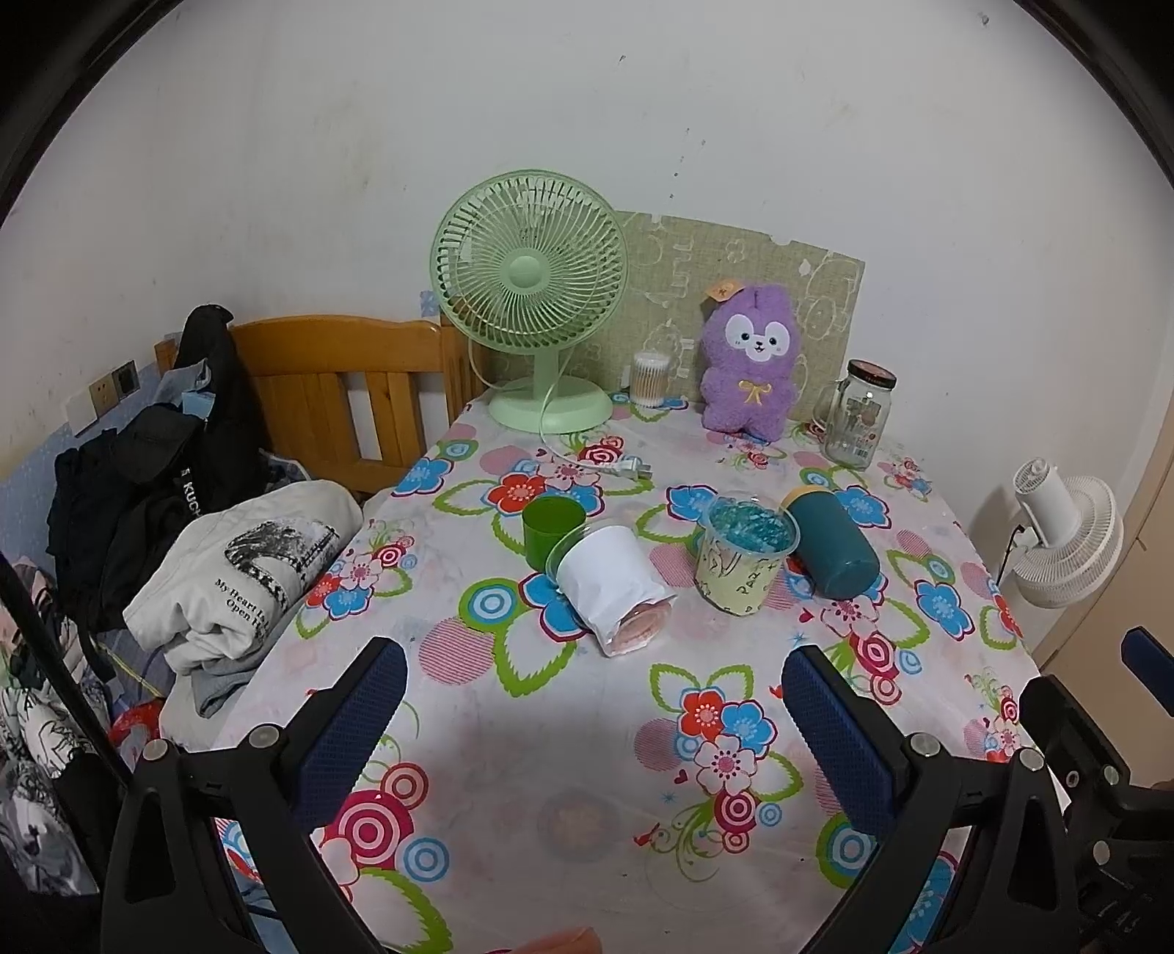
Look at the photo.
farther item, the green fan at <533, 294> vs the white-wrapped cup at <613, 588>: The green fan
farther item, the cotton-swab jar at <651, 379> vs the flowered tablecloth at <588, 734>: The cotton-swab jar
farther item, the purple plush at <749, 360> vs the small green cup at <552, 525>: The purple plush
farther item, the teal cup at <833, 544> vs the wooden chair at <345, 397>: The wooden chair
